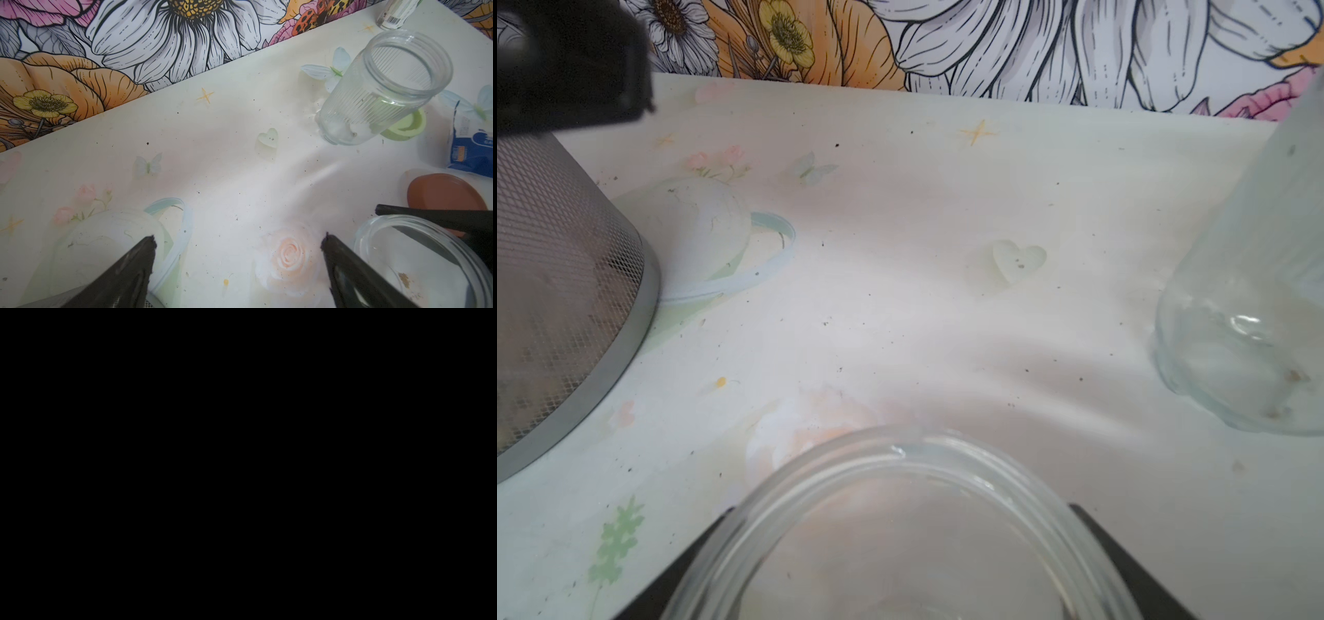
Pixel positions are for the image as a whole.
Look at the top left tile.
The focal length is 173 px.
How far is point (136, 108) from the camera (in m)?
0.308
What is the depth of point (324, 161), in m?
0.272
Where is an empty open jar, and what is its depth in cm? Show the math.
Position in the image: (384, 88)
Edges: (354, 57), (403, 117)
Size in the image = √((403 - 354)² + (117 - 57)²) = 77 px
Real size ≈ 7.9 cm
Distance = focal length · real size / size in the image = 173 · 7.9 / 77 = 17.7 cm
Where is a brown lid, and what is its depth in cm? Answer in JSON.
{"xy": [445, 194], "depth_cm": 23.4}
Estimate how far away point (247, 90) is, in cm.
32.3
